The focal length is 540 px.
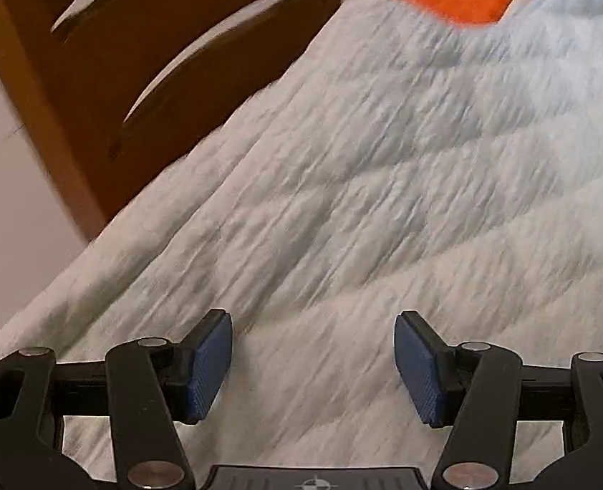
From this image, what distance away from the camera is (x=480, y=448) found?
2.75 inches

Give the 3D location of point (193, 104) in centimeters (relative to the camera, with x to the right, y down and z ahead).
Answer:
(-9.8, -12.5, 47.0)

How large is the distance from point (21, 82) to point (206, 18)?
21.3 centimetres

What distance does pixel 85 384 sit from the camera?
0.306 ft

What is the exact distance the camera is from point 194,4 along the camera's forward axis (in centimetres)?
41.2

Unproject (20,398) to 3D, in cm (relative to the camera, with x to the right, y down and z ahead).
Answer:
(-4.6, 2.6, 7.8)

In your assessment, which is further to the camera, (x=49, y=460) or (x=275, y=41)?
(x=275, y=41)

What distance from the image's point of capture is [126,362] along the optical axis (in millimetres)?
96

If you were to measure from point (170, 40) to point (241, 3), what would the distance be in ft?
0.308

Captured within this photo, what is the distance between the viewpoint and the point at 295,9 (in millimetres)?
520

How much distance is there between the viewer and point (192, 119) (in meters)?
0.478

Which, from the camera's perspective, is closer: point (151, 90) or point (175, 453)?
point (175, 453)

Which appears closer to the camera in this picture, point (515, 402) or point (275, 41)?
point (515, 402)

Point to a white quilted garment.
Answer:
(431, 160)

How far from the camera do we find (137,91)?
387 mm

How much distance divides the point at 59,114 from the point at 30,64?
0.042 metres

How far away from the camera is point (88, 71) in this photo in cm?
31.5

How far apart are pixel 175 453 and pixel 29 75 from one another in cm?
26.1
